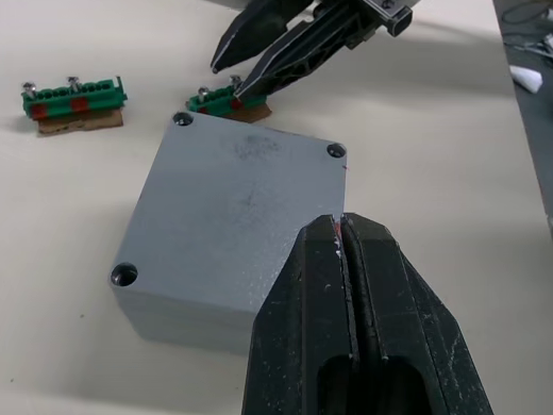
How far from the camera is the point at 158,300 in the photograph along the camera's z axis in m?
0.13

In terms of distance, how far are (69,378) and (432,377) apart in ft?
0.45

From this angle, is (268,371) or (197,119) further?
(197,119)

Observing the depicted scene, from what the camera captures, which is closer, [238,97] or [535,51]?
[238,97]

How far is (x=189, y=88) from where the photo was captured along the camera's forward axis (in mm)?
225

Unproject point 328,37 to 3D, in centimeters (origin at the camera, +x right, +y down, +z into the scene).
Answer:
(2.4, -7.8, 18.8)

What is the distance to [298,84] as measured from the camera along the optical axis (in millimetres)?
230

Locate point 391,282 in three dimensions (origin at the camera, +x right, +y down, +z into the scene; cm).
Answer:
(1.8, 1.2, 6.7)

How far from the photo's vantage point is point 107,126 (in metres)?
0.21

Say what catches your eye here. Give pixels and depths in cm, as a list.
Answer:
- lid (243, 216): 14.1 cm

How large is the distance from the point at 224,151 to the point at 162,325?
0.210 feet

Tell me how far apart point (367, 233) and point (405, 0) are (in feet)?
0.54

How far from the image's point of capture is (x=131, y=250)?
0.13 m

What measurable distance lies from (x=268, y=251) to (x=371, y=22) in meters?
0.12

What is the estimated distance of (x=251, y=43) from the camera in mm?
212

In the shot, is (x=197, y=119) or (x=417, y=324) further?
(x=197, y=119)

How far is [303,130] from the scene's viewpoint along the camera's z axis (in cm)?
21.2

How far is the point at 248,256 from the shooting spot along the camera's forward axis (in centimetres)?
13.3
